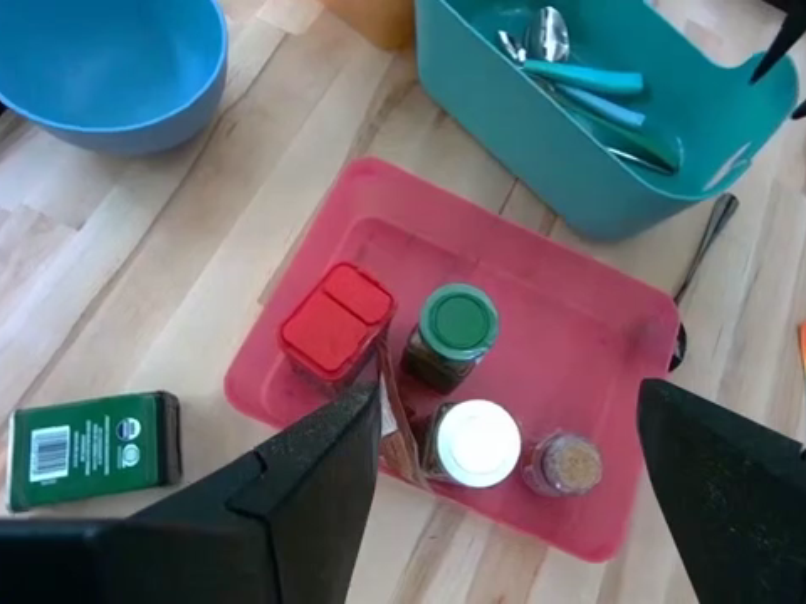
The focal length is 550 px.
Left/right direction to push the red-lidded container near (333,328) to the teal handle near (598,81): right.
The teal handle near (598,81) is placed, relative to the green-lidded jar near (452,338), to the right in this shot.
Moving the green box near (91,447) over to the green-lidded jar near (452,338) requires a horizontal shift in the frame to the right.
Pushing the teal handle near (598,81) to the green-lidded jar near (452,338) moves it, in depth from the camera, closer
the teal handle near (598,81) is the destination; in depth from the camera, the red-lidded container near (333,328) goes farther
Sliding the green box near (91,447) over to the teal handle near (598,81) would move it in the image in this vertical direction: up.
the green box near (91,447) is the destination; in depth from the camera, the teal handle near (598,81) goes closer
